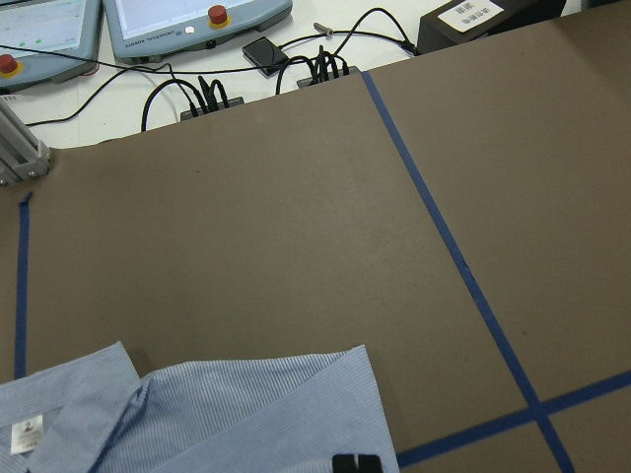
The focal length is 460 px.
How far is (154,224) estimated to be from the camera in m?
0.458

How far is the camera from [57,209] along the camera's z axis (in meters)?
0.475

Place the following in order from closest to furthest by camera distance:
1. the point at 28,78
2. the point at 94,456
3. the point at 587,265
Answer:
the point at 94,456
the point at 587,265
the point at 28,78

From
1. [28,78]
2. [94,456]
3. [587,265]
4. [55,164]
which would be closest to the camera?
[94,456]

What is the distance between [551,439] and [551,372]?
50 mm

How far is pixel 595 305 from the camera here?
383 mm

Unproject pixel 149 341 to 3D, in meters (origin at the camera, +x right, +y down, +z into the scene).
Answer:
(-0.146, 0.093, 0.397)

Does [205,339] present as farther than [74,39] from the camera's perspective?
No

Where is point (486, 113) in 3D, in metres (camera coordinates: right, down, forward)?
(0.185, -0.133, 0.498)

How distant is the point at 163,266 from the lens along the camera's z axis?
0.433 meters

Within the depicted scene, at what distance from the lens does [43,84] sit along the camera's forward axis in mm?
738

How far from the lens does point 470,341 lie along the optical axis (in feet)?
1.234

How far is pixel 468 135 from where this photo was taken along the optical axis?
0.484m

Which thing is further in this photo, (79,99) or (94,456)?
(79,99)

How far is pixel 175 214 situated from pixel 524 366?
34.8 centimetres

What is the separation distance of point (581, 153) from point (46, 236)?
54.8 centimetres

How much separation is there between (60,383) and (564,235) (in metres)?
0.461

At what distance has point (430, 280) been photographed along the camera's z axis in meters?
0.406

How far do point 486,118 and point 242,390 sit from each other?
1.223ft

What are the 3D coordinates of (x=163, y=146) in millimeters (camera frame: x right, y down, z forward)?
(-172, -99, 510)

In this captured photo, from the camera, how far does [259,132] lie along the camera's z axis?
1.671ft

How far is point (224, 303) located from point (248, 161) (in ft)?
0.534
